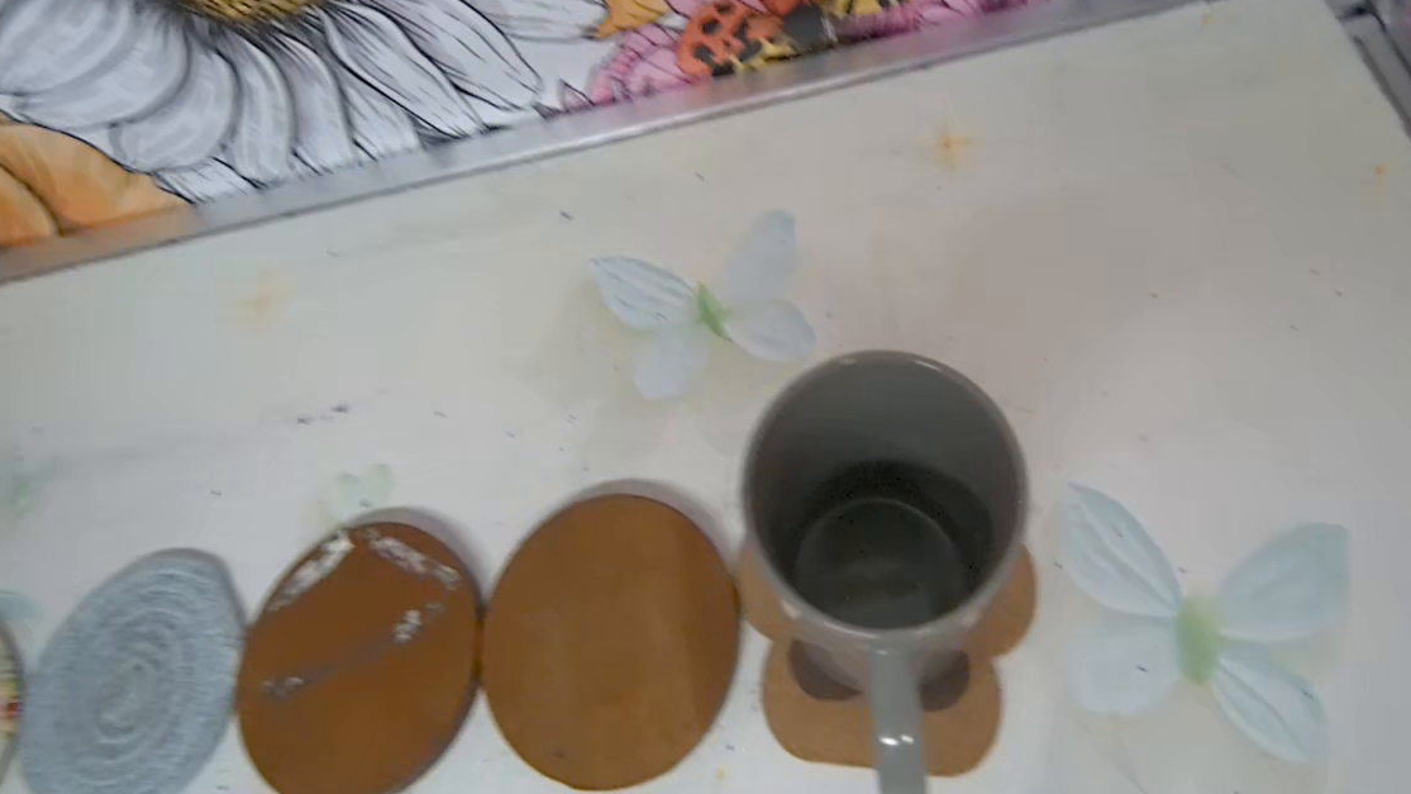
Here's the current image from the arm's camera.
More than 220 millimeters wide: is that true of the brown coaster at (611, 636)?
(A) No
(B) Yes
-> (A)
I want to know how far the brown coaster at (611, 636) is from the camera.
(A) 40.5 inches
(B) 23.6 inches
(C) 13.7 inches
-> (C)
